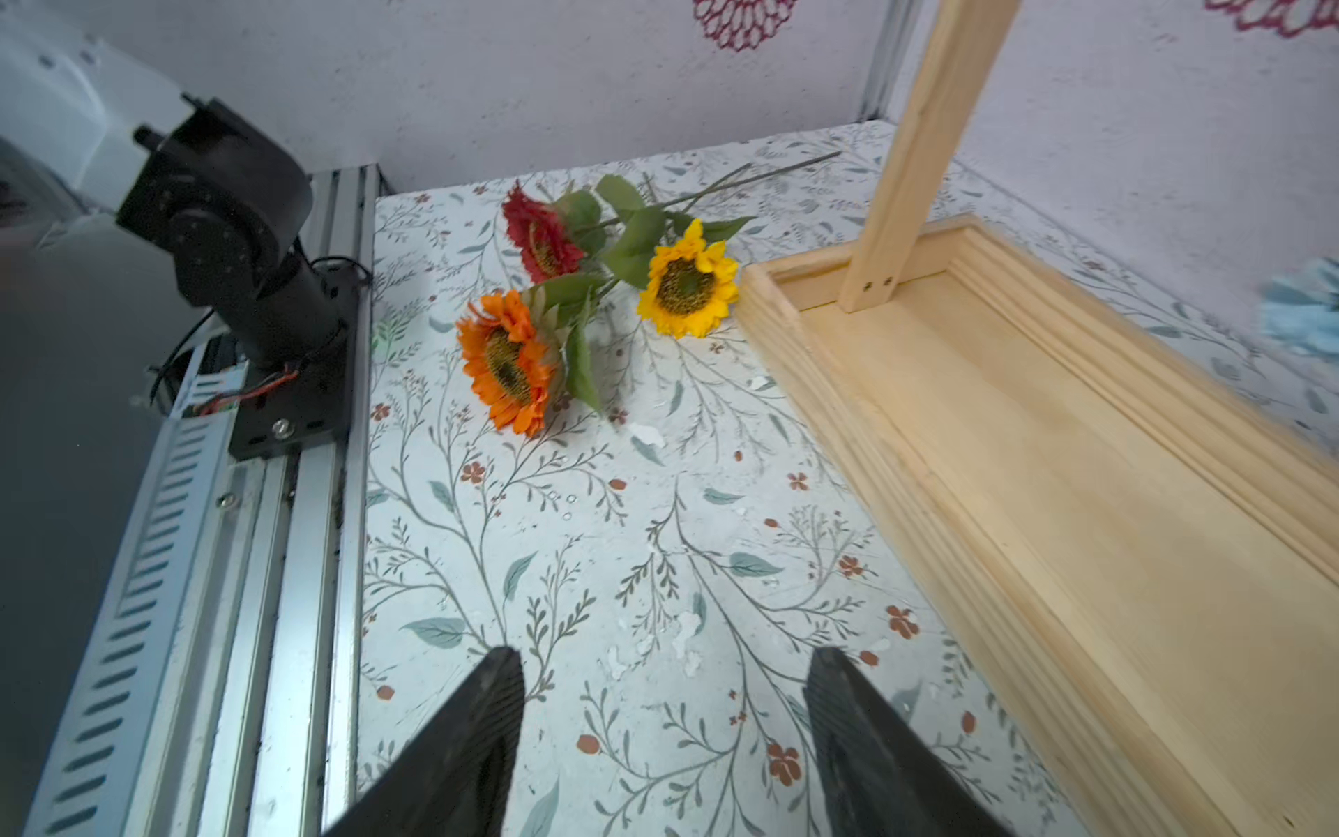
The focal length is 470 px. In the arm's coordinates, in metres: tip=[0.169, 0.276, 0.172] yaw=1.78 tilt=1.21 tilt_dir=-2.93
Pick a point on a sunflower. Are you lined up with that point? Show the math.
Sunflower: at (690, 291)
Going straight down, the gripper lands at: (659, 788)
Offset right in the picture ≈ 0.021 m
Offset up in the picture ≈ 0.308 m
Picture right, in the arm's axes = (cos(yaw), sin(yaw)) = (cos(1.78), sin(1.78)) = (-0.208, 0.978)
Picture up, in the arm's axes = (-sin(yaw), cos(yaw)) = (-0.978, -0.208)
Move = offset right × picture right + offset up × picture up = 0.021 × (-0.208, 0.978) + 0.308 × (-0.978, -0.208) = (-0.306, -0.044) m
Goal = tip + move = (0.169, 0.276) + (-0.306, -0.044) = (-0.137, 0.232) m
Length of the move = √((-0.306)² + (-0.044)²) = 0.309 m
Lined up (within 0.02 m)? 0.309 ≥ 0.02, so no
